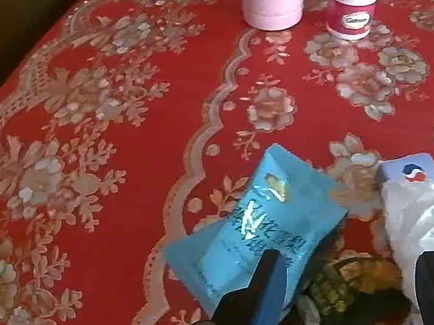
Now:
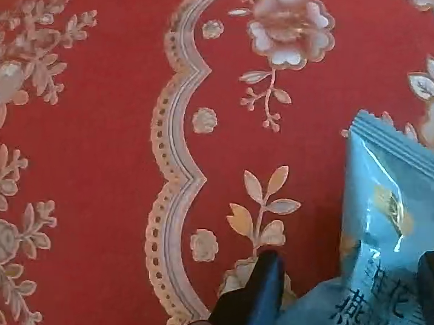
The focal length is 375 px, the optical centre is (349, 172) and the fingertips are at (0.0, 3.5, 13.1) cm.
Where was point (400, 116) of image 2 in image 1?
[317, 163]
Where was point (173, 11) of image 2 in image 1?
[211, 91]
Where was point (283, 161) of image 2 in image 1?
[246, 174]
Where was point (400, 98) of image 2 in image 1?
[320, 154]
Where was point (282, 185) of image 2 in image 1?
[242, 185]
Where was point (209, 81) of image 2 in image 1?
[220, 132]
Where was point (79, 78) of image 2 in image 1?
[154, 117]
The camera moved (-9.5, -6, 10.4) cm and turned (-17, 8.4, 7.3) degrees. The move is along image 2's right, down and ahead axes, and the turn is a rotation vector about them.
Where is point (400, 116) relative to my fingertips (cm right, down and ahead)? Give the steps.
Match in image 1: (317, 163)
Lens distortion: small
Corrected for the turn = (317, 163) rotated by (17, -8.4, -7.3) degrees = (249, 54)
Shift in x = 249 - 400 = -151 px
Pixels from centre = 249 - 349 = -100 px
Depth = (focal length * move right - pixels from centre * move ahead) / shift = (375 * (-9.5) - (-100) * 10.4) / (-151) = (-3562.5 - (-1040)) / (-151) = -2522.5 / (-151) = 16.7 cm
Right of the camera = (x - centre x) * depth / focal length = (400 - 349) * 16.7 / 375 = 2.3 cm
Down from the camera = (y - centre y) * depth / focal length = (116 - 172) * 16.7 / 375 = -2.5 cm
From the fingertips = (right, down, depth) - fingertips = (2.3, -2.5, 16.7) - (0.0, 3.5, 13.1) = (2.3, -6.0, 3.6) cm
Between the fingers? no
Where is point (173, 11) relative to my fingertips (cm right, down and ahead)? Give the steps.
Match in image 1: (211, 91)
Lens distortion: too large to triangulate
Estimated depth ≈ 15.9 cm
Right of the camera ≈ -8.8 cm
Down from the camera ≈ -8.1 cm
From the fingertips = (right, down, depth) - fingertips = (-8.8, -8.1, 15.9) - (0.0, 3.5, 13.1) = (-8.8, -11.6, 2.8) cm
Between the fingers? no
